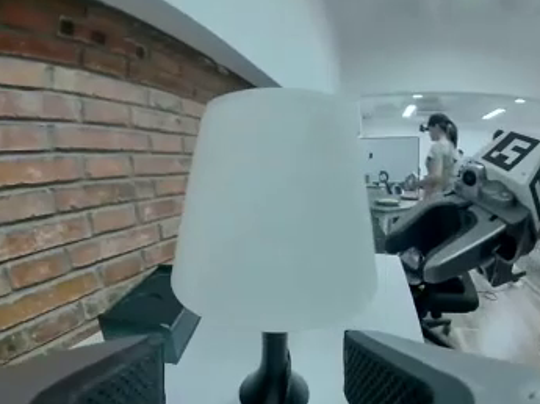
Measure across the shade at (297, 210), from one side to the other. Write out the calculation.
True span ≈ 15.5 cm
Opposite edges: (185, 210), (368, 210)
Apparent span = 368 - 185 = 183 px
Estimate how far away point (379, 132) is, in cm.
427.2
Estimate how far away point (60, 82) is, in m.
0.344
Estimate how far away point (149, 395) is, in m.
0.066
